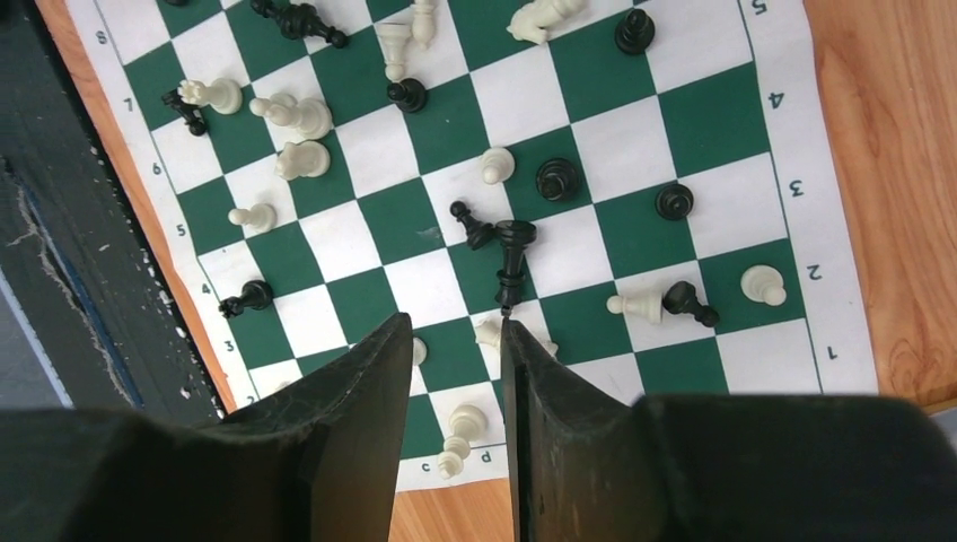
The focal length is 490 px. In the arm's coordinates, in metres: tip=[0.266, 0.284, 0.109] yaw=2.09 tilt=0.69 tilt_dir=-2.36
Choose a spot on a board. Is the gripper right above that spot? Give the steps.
Board: pixel (695, 113)
Spot straight below the gripper: (500, 269)
Error right in the image: about 0.082 m
Error up in the image: about 0.068 m
Image right, in the arm's axes = (cos(yaw), sin(yaw)) = (cos(2.09), sin(2.09)) = (-0.496, 0.868)
Image up, in the arm's axes = (-sin(yaw), cos(yaw)) = (-0.868, -0.496)
Move = error right * image right + error up * image up = 0.082 * (-0.496, 0.868) + 0.068 * (-0.868, -0.496) = (-0.100, 0.037) m
Goal = tip + move = (0.266, 0.284) + (-0.100, 0.037) = (0.166, 0.321) m
Length of the move = sqrt((-0.100)^2 + 0.037^2) = 0.107 m
Lined up (within 0.02 m)? 0.107 >= 0.02, so no
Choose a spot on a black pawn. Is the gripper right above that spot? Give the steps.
Black pawn: pixel (679, 302)
Spot straight below the gripper: (500, 269)
Error right in the image: about 0.080 m
Error up in the image: about -0.011 m
Image right, in the arm's axes = (cos(yaw), sin(yaw)) = (cos(2.09), sin(2.09)) = (-0.496, 0.868)
Image up, in the arm's axes = (-sin(yaw), cos(yaw)) = (-0.868, -0.496)
Move = error right * image right + error up * image up = 0.080 * (-0.496, 0.868) + (-0.011) * (-0.868, -0.496) = (-0.030, 0.075) m
Goal = tip + move = (0.266, 0.284) + (-0.030, 0.075) = (0.236, 0.359) m
Length of the move = sqrt((-0.030)^2 + 0.075^2) = 0.081 m
Lined up (within 0.02 m)? 0.081 >= 0.02, so no
